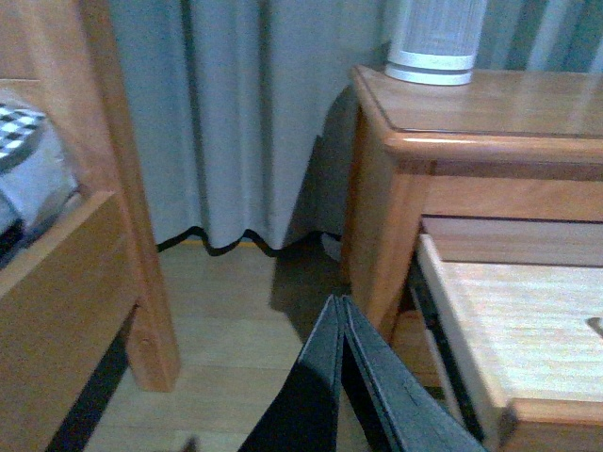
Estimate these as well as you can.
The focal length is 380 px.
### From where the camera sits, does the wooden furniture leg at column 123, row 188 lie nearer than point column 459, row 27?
yep

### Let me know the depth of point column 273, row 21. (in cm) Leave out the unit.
69.1

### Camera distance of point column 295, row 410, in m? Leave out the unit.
0.062

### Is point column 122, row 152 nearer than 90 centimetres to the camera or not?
yep

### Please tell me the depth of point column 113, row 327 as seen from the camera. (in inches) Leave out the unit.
18.1

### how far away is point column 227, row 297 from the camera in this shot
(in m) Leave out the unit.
0.892

